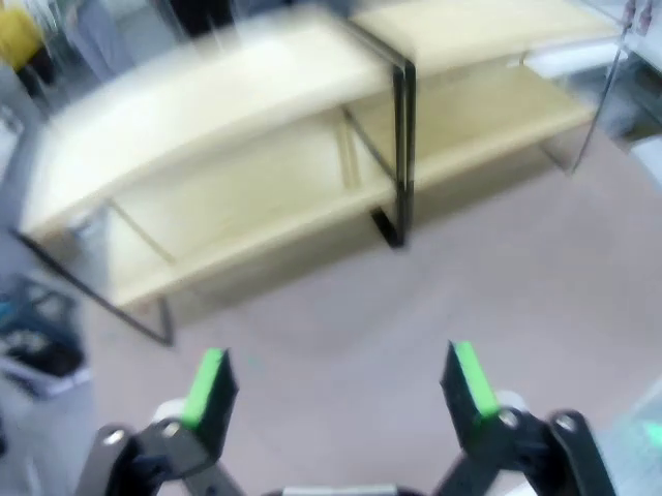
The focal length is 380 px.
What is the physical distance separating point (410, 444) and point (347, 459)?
0.291ft

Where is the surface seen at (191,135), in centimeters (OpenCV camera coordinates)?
(-12.5, -10.6, 31.1)

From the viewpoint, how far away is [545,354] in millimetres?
491

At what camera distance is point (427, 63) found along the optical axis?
324 millimetres

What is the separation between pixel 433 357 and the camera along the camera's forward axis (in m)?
0.517

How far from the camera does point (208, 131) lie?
310 millimetres

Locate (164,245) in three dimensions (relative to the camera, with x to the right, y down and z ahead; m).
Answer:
(-0.225, -0.011, 0.475)

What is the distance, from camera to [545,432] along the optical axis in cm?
9.0

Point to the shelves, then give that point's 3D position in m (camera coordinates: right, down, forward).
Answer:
[269,176], at (-0.087, -0.109, 0.514)

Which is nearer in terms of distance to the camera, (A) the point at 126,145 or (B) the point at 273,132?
(A) the point at 126,145

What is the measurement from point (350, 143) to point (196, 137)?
275mm

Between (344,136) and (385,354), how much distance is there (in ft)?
1.071

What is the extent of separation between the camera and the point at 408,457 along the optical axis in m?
0.453

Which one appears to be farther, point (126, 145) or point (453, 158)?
point (453, 158)

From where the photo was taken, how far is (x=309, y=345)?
548 mm

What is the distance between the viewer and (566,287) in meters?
0.535

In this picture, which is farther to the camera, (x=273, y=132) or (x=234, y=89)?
(x=273, y=132)

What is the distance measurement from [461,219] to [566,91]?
0.314 m
